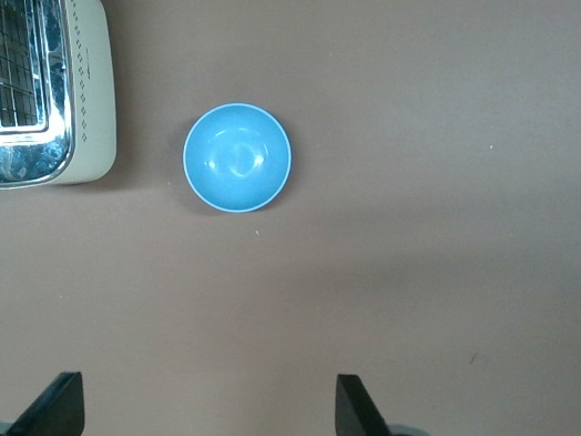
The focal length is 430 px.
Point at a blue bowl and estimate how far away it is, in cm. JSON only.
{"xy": [238, 155], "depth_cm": 57.0}
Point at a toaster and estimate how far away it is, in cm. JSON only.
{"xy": [6, 72], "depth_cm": 42.4}
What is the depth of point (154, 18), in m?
0.56
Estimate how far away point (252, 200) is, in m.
0.56
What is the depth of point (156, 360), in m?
0.63
